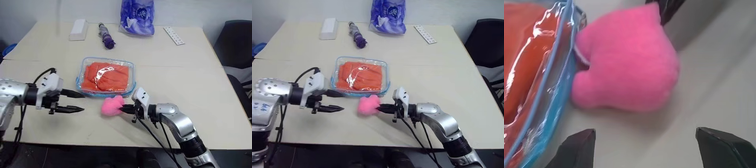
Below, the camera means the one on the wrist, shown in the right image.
Is the charm at (627, 63)'s width under 110 millimetres? Return a boolean. Answer: true
